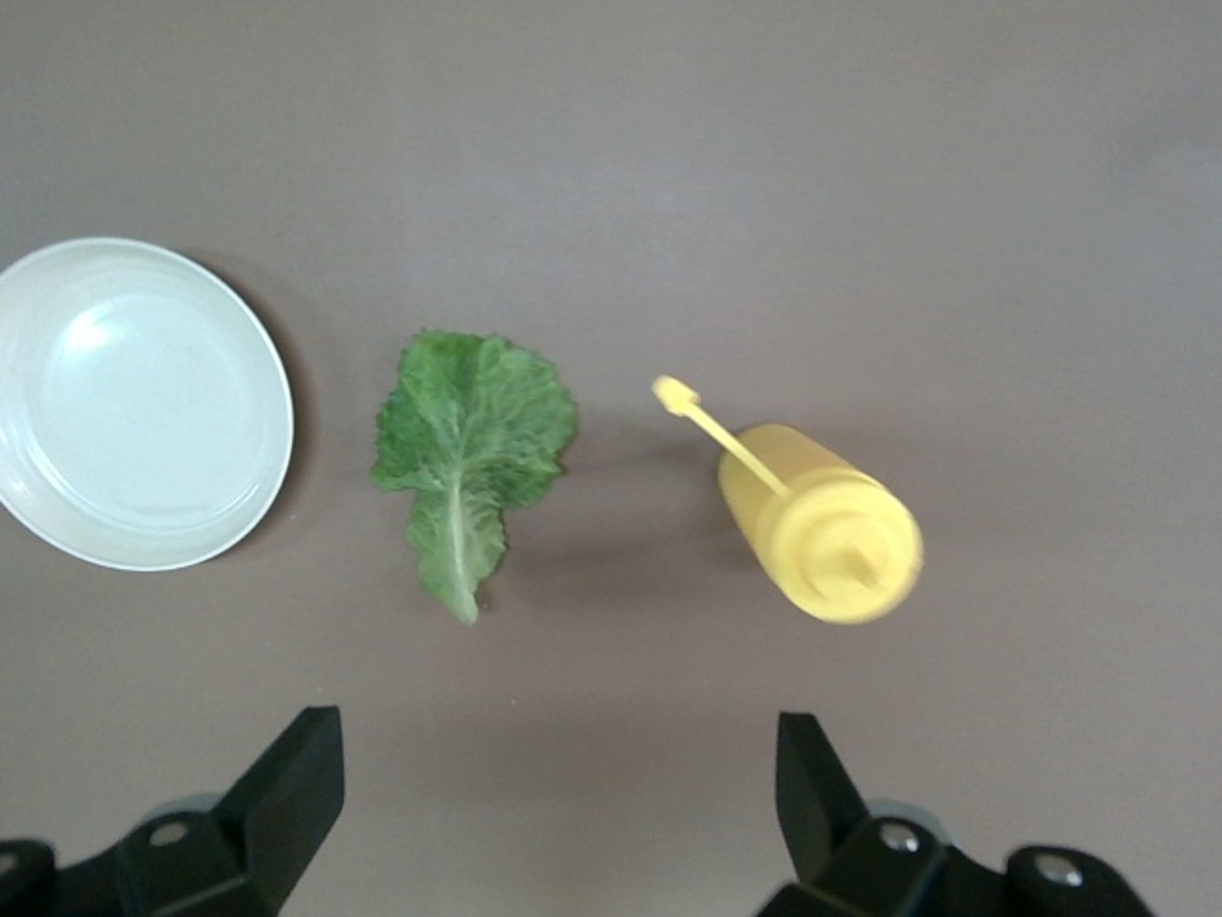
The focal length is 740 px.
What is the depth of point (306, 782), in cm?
13.2
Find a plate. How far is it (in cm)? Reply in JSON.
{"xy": [146, 402], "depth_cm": 45.5}
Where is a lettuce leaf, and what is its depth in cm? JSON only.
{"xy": [478, 421], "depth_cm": 44.8}
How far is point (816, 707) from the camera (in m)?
0.50
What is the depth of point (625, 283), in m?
0.45
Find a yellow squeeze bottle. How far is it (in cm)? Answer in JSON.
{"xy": [829, 533], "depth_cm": 29.8}
